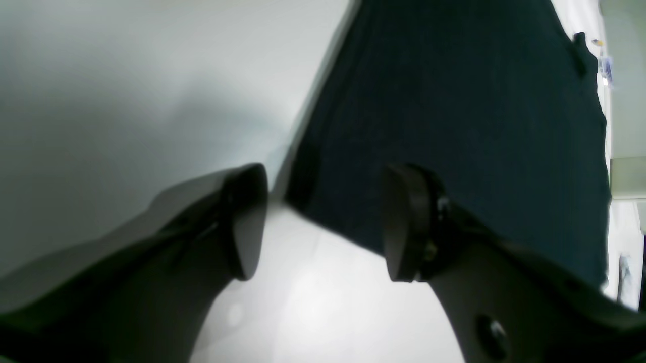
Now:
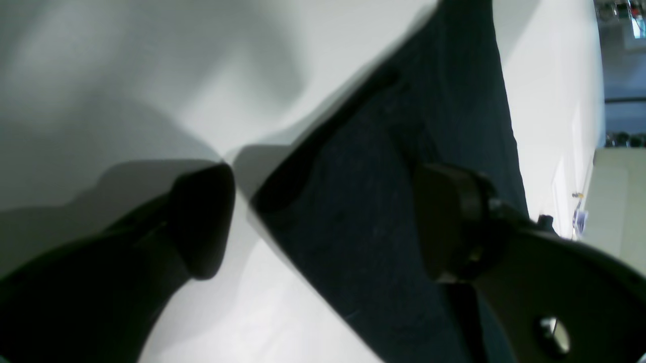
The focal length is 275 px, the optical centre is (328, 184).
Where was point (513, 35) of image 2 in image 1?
out of view
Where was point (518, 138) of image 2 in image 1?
out of view
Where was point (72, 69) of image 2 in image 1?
out of view
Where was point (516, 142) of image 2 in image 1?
out of view
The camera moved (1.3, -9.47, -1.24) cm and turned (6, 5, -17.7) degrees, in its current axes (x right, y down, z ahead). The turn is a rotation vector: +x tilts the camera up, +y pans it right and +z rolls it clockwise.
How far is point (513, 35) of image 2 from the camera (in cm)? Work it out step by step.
Match in image 1: out of view, so can't triangulate
Estimated depth ≈ 31.9 cm
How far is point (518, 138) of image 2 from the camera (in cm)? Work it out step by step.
Match in image 1: out of view, so can't triangulate
Estimated depth ≈ 33.9 cm
